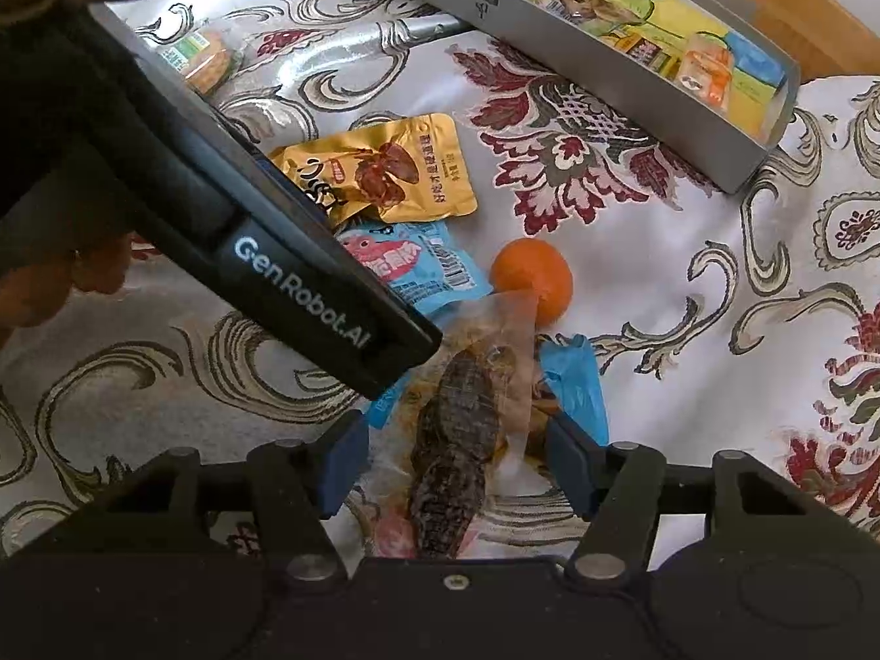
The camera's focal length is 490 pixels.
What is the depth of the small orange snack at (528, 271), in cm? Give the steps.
Physical span ≈ 3.8 cm
Endpoints: (502, 248), (567, 306)
Span in the image = sqrt((567 - 502)^2 + (306 - 248)^2) = 87 px
Depth = focal length * physical span / span in the image = 490 * 3.8 / 87 = 21.4 cm
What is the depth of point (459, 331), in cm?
19.2
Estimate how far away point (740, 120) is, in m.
0.290
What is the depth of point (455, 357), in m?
0.181
